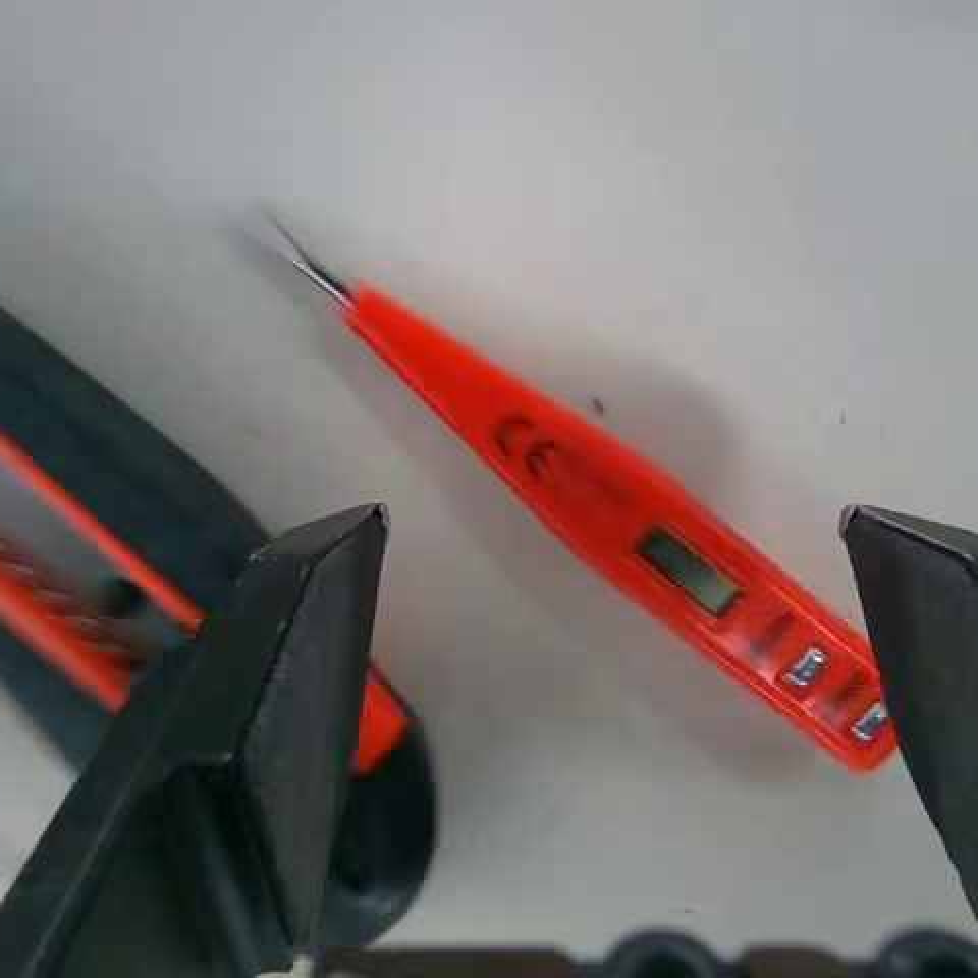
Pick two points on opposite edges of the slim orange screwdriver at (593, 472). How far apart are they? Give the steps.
Real size ≈ 1.5 cm
Opposite edges: (550, 528), (618, 441)
Apparent size = √((618 − 550)² + (528 − 441)²) = 110 px
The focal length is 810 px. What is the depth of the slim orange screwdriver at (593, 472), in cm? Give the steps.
Distance = focal length × real size ÷ apparent size = 810 × 1.5 ÷ 110 = 11.0 cm
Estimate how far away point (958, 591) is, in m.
0.077
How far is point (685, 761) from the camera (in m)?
0.126
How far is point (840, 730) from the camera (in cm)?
11.5
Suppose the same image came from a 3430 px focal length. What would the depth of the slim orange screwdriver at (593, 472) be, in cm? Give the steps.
Distance = focal length × real size ÷ apparent size = 3430 × 1.5 ÷ 110 = 46.8 cm
